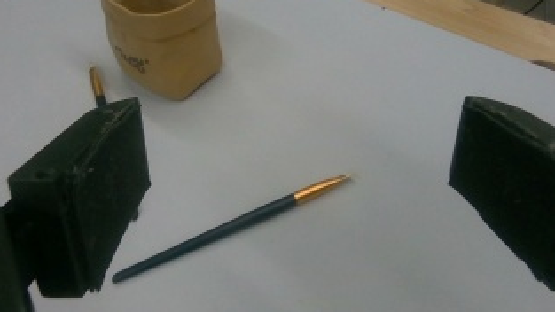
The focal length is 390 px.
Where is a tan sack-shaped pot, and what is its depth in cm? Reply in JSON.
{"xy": [162, 29], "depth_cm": 24.0}
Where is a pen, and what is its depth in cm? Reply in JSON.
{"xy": [312, 190], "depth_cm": 23.5}
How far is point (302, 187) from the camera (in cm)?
24.3
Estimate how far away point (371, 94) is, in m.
0.293
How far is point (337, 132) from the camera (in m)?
0.270
